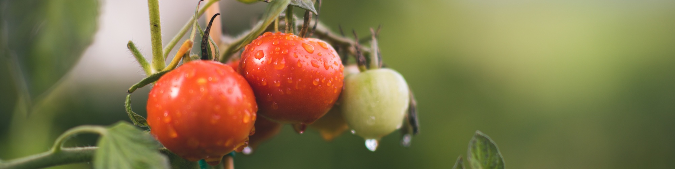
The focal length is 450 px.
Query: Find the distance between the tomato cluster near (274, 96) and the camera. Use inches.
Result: 7.8 inches
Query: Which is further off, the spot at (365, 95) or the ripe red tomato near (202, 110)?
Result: the spot at (365, 95)
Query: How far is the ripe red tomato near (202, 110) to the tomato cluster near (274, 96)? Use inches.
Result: 1.5 inches
